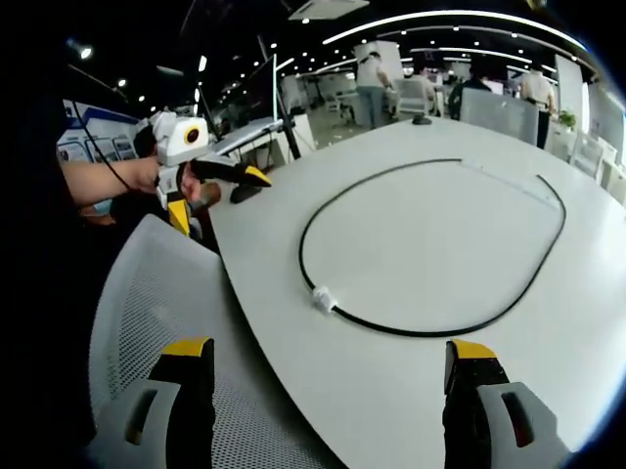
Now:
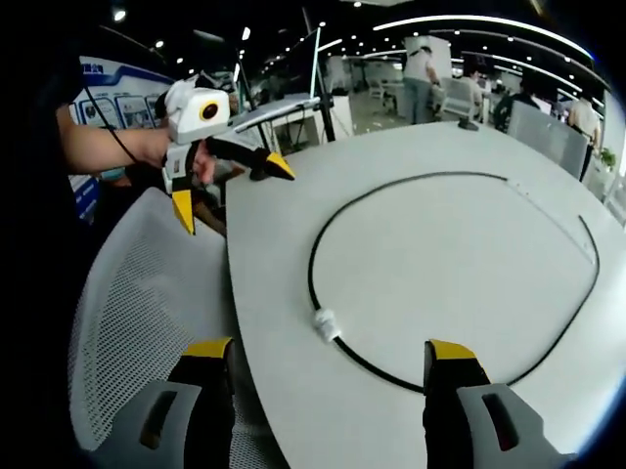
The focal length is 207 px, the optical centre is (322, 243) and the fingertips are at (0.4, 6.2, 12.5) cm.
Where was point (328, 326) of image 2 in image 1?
[326, 299]
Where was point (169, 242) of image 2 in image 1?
[170, 261]
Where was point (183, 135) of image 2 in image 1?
[172, 158]
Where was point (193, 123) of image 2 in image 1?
[179, 147]
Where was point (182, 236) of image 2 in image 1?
[180, 255]
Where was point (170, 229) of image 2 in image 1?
[169, 250]
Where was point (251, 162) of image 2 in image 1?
[232, 177]
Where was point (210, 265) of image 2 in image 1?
[209, 278]
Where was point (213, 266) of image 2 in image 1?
[212, 279]
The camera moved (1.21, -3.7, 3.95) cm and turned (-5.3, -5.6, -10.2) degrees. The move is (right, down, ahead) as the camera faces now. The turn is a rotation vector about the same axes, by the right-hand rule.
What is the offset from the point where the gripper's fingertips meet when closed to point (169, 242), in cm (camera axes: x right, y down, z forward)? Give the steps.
Match in image 1: (170, 261)
Lens distortion: significant, but it mostly cancels in the depth
With the camera's turn undone = (170, 261) rotated by (5.3, 5.6, 10.2) degrees = (200, 218)
Parallax in x = 200 - 169 = 31 px
Pixels from centre = 200 - 322 = -122 px
Depth = (focal length * move right - pixels from centre * move ahead) / parallax = (207 * 1.21 - (-122) * 3.95) / 31 = (250.47 - (-481.9)) / 31 = 732.37 / 31 = 23.6 cm
Right of the camera: about -21.6 cm
Down from the camera: about -0.1 cm
Offset = (right, down, depth) - fingertips = (-21.6, -0.1, 23.6) - (0.4, 6.2, 12.5) = (-22.0, -6.3, 11.1) cm
If I closed now, would that point be between the fingertips? no
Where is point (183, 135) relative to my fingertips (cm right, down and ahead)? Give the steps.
Match in image 1: (172, 158)
Lens distortion: too large to triangulate
Depth by eye: about 17.3 cm
Right of the camera: about -15.8 cm
Down from the camera: about -12.3 cm
Offset = (right, down, depth) - fingertips = (-15.8, -12.3, 17.3) - (0.4, 6.2, 12.5) = (-16.2, -18.5, 4.8) cm
If I closed now, would that point be between the fingertips? no
